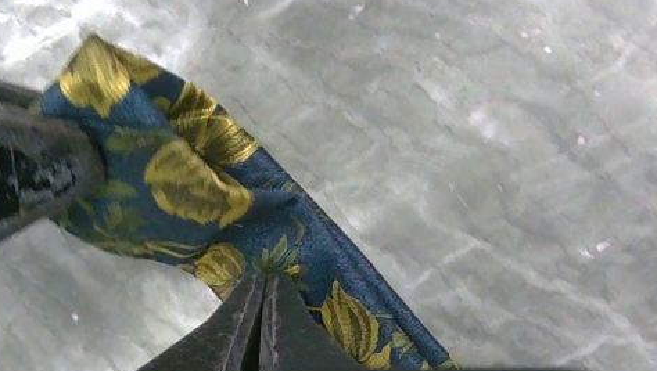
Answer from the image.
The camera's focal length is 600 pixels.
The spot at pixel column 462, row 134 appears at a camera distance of 0.139 m.
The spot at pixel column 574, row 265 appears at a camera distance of 0.134 m.
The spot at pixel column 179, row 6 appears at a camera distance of 0.159 m.
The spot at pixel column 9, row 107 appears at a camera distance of 0.108 m.
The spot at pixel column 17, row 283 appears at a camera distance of 0.186 m.
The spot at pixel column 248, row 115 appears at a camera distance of 0.155 m.
